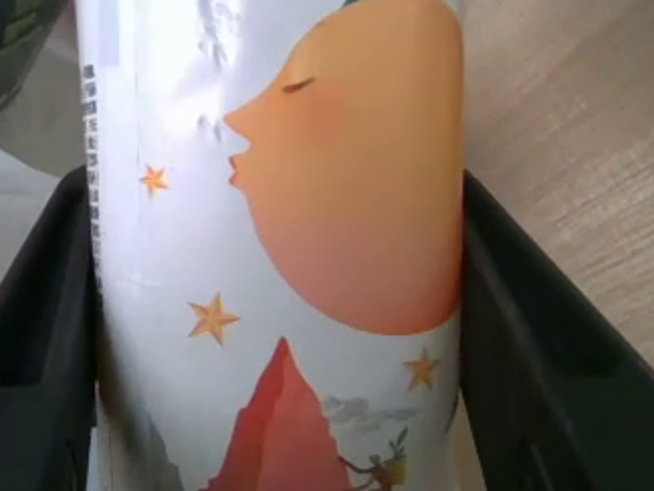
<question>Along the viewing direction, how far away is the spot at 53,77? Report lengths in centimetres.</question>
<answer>28.4 centimetres.</answer>
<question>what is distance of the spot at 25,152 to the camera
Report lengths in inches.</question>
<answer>9.9 inches.</answer>
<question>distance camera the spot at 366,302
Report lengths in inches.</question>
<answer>3.8 inches.</answer>
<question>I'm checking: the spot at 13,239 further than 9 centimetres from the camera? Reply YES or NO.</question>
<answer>YES.</answer>
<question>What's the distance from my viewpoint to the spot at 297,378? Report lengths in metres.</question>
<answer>0.094 metres.</answer>
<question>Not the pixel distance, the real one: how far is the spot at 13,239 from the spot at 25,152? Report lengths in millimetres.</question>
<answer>63 millimetres.</answer>
